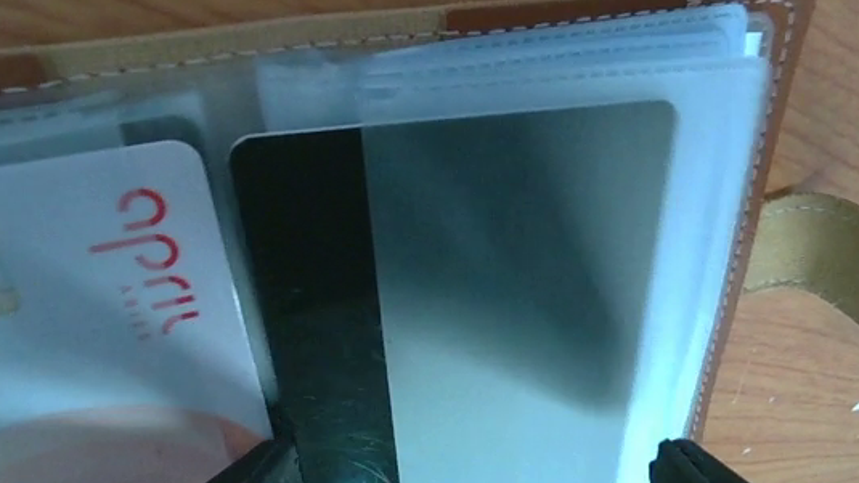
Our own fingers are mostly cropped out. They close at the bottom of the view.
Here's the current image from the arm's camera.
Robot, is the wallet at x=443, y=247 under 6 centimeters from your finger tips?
yes
